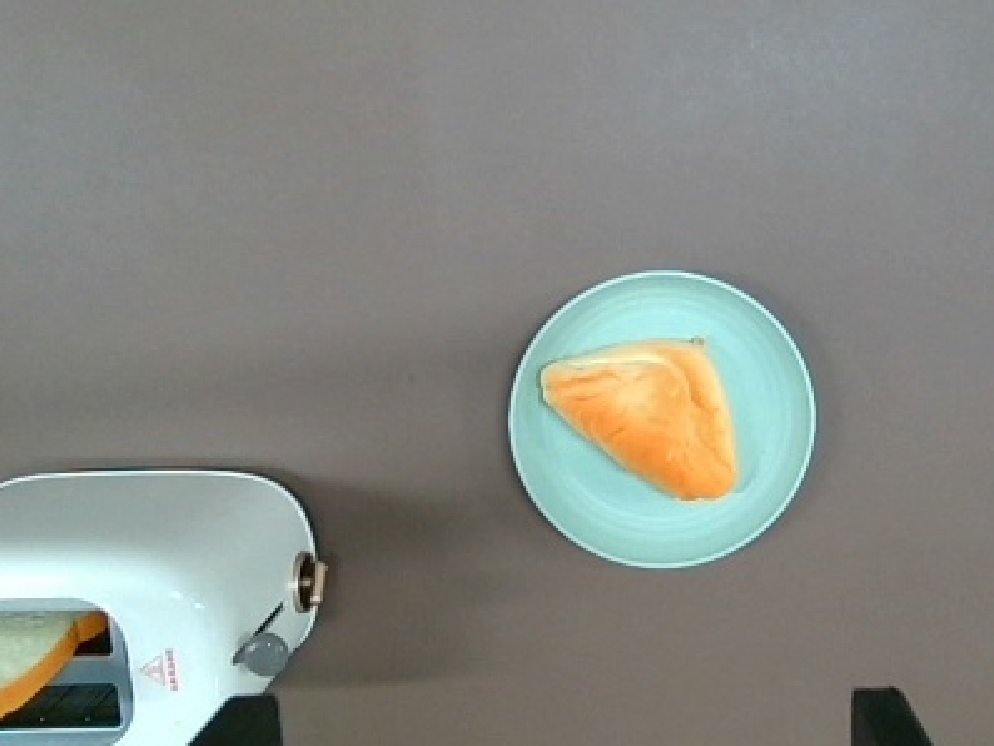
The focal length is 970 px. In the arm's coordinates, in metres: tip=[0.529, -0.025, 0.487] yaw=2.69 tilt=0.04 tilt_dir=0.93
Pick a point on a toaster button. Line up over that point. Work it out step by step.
Toaster button: pixel (264, 654)
Where the gripper would land: (631, 309)
Gap right in the picture: about -0.202 m
Gap up in the picture: about -0.169 m
Picture right, in the arm's axes = (cos(yaw), sin(yaw)) = (cos(2.69), sin(2.69)) = (-0.900, 0.436)
Picture up, in the arm's axes = (-sin(yaw), cos(yaw)) = (-0.436, -0.900)
Move = gap right * picture right + gap up * picture up = -0.202 * (-0.900, 0.436) + (-0.169) * (-0.436, -0.900) = (0.255, 0.064) m
Goal = tip + move = (0.529, -0.025) + (0.255, 0.064) = (0.784, 0.039) m
Length of the move = sqrt(0.255^2 + 0.064^2) = 0.263 m
Lined up to begin with (within 0.02 m)? 0.263 >= 0.02, so no
